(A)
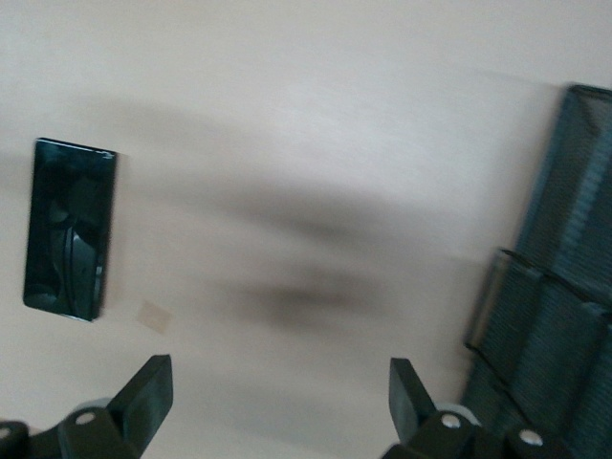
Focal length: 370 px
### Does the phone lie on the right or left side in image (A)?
left

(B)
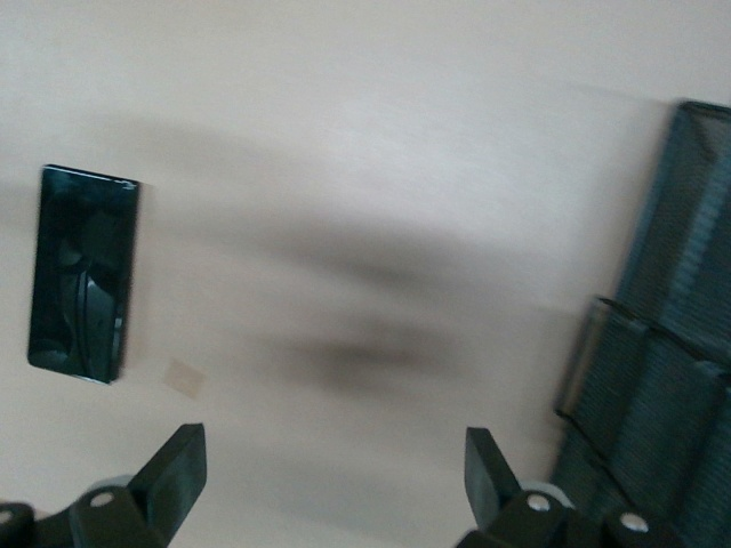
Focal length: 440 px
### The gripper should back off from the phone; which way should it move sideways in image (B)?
right

